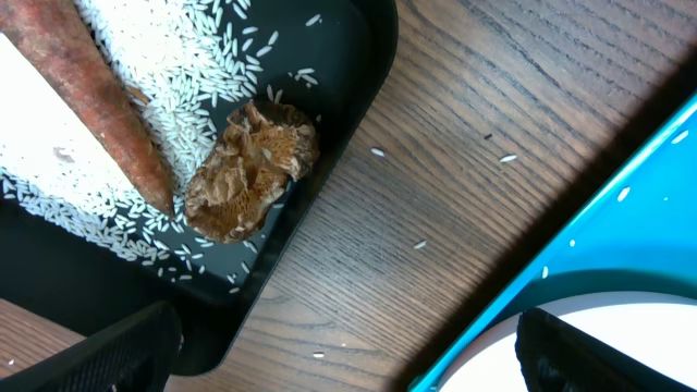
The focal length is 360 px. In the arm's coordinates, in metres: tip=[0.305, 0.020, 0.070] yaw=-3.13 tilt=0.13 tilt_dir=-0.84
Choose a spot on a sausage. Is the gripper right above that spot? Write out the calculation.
Sausage: pixel (41, 26)
Where the gripper would land: (362, 210)
Gap right in the picture: about -0.116 m
Gap up in the picture: about 0.077 m
Picture right, in the arm's axes = (cos(yaw), sin(yaw)) = (cos(-3.13), sin(-3.13)) = (-1.000, -0.012)
Picture up, in the arm's axes = (-sin(yaw), cos(yaw)) = (0.012, -1.000)
Move = gap right * picture right + gap up * picture up = -0.116 * (-1.000, -0.012) + 0.077 * (0.012, -1.000) = (0.117, -0.076) m
Goal = tip + move = (0.305, 0.020) + (0.117, -0.076) = (0.422, -0.056) m
Length of the move = sqrt(0.117^2 + (-0.076)^2) = 0.140 m
Lined up (within 0.02 m)? 0.140 >= 0.02, so no
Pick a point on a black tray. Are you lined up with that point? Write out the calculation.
Black tray: pixel (66, 279)
Where the gripper would land: (362, 210)
Gap right in the picture: about -0.144 m
Gap up in the picture: about -0.034 m
Picture right, in the arm's axes = (cos(yaw), sin(yaw)) = (cos(-3.13), sin(-3.13)) = (-1.000, -0.012)
Picture up, in the arm's axes = (-sin(yaw), cos(yaw)) = (0.012, -1.000)
Move = gap right * picture right + gap up * picture up = -0.144 * (-1.000, -0.012) + (-0.034) * (0.012, -1.000) = (0.144, 0.036) m
Goal = tip + move = (0.305, 0.020) + (0.144, 0.036) = (0.449, 0.056) m
Length of the move = sqrt(0.144^2 + 0.036^2) = 0.148 m
Lined up (within 0.02 m)? 0.148 >= 0.02, so no
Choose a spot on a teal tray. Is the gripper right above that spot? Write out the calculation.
Teal tray: pixel (623, 248)
Where the gripper would land: (362, 210)
Gap right in the picture: about 0.119 m
Gap up in the picture: about -0.011 m
Picture right, in the arm's axes = (cos(yaw), sin(yaw)) = (cos(-3.13), sin(-3.13)) = (-1.000, -0.012)
Picture up, in the arm's axes = (-sin(yaw), cos(yaw)) = (0.012, -1.000)
Move = gap right * picture right + gap up * picture up = 0.119 * (-1.000, -0.012) + (-0.011) * (0.012, -1.000) = (-0.119, 0.010) m
Goal = tip + move = (0.305, 0.020) + (-0.119, 0.010) = (0.186, 0.030) m
Length of the move = sqrt((-0.119)^2 + 0.010^2) = 0.119 m
Lined up (within 0.02 m)? 0.119 >= 0.02, so no
